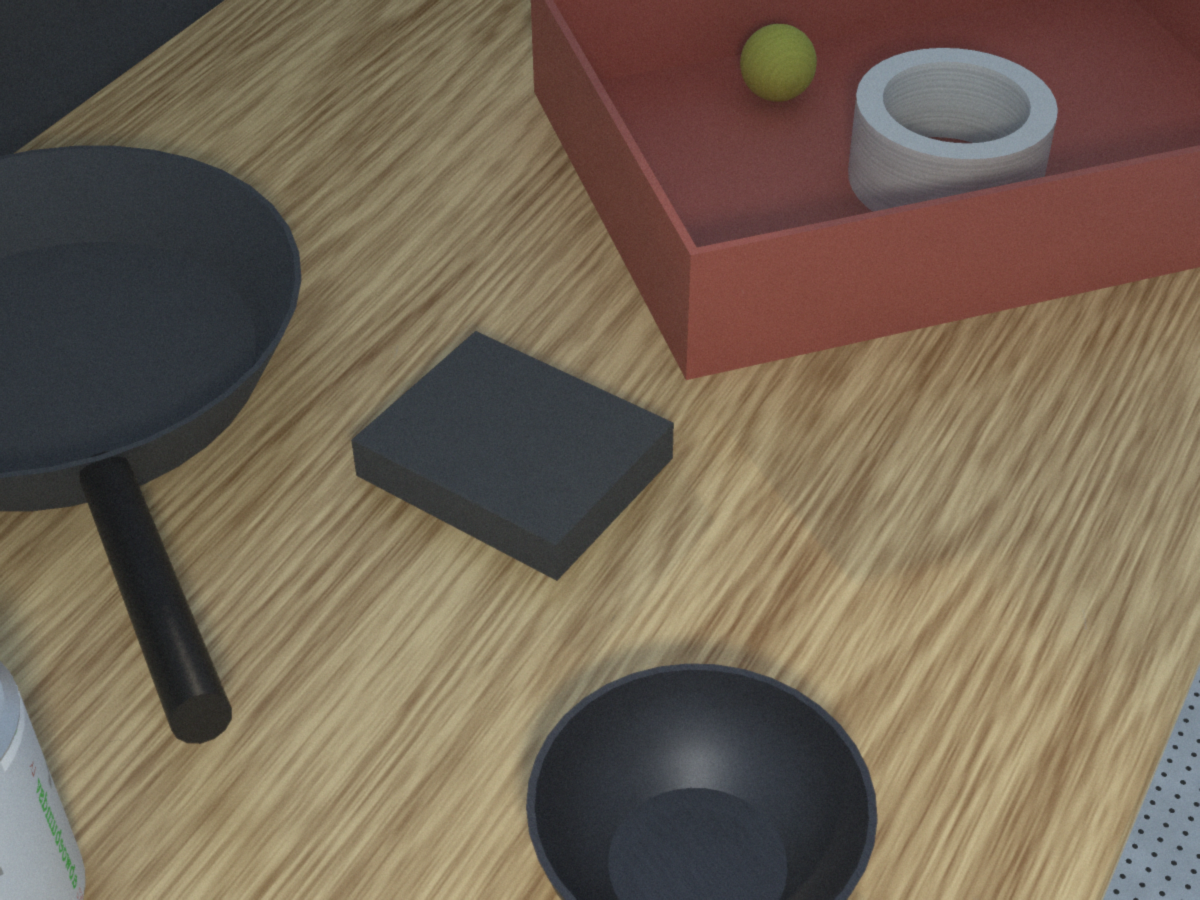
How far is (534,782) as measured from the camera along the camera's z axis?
0.63 m

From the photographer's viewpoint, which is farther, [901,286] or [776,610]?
[901,286]

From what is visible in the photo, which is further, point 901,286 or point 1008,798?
point 901,286

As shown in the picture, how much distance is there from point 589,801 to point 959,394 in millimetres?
294

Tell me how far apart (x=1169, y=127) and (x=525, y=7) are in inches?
15.24

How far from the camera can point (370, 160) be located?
0.97m

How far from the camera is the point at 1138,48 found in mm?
1043

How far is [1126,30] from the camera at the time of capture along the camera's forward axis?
3.469ft

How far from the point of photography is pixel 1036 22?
3.492ft

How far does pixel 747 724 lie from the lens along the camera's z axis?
2.188 ft

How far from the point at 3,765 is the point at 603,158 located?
1.514 ft

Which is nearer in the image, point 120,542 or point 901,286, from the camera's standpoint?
point 120,542

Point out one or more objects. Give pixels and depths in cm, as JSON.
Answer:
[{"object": "ball", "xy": [778, 62], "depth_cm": 97.4}]

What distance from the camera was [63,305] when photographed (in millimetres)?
878

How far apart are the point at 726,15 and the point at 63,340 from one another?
41.9 centimetres

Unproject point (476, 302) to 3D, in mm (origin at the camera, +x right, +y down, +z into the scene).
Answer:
(-62, -74, 884)

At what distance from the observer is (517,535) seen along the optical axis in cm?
74.7

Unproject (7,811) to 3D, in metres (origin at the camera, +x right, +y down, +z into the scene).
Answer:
(-0.191, 0.116, 0.571)
